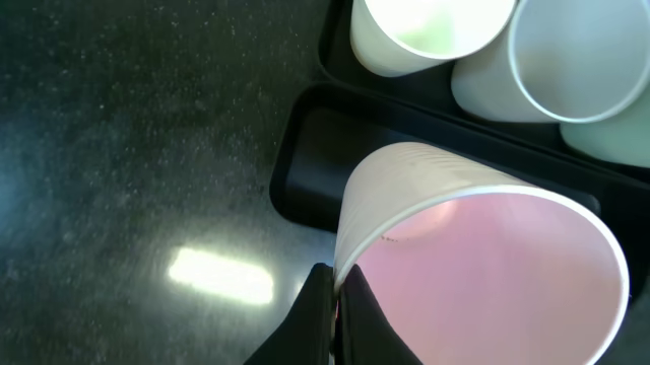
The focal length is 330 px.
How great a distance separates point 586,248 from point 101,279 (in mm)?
266

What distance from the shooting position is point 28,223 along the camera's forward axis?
0.720ft

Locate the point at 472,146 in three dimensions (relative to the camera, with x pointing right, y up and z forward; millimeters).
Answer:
(112, 27, 238)

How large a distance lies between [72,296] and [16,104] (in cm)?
13.4

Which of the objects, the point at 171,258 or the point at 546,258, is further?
the point at 171,258

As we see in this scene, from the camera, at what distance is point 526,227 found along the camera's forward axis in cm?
11.2

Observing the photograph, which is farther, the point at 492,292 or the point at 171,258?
the point at 171,258

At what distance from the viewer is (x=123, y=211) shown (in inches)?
8.86

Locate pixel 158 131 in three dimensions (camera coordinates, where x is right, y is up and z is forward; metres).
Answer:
(-0.109, 0.036, 0.226)

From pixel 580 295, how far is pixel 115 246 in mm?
253

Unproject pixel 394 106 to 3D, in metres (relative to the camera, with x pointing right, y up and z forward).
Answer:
(0.052, 0.052, 0.224)

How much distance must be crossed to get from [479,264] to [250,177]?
157 millimetres

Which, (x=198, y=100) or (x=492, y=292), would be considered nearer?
(x=492, y=292)

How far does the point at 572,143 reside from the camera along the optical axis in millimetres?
233

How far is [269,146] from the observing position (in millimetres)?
233

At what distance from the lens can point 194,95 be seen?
0.227 m

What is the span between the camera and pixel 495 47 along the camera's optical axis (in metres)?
0.167

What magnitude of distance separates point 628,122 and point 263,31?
0.773 ft

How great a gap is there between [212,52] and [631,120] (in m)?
0.265

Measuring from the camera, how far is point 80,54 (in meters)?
0.219

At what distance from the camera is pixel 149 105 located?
225 millimetres
